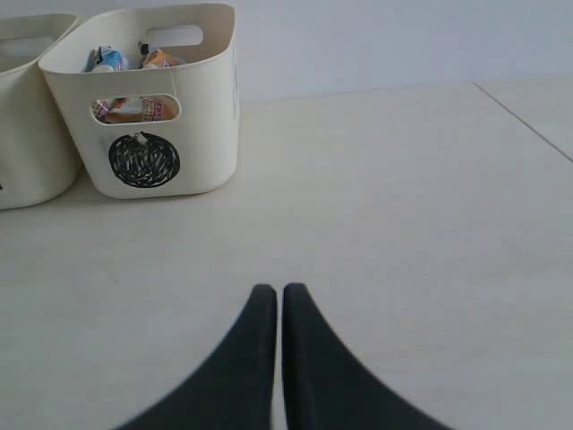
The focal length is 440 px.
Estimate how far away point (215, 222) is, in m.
0.43
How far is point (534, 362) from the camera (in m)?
0.29
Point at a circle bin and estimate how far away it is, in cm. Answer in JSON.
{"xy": [183, 154], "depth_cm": 43.5}
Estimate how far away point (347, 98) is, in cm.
66.3
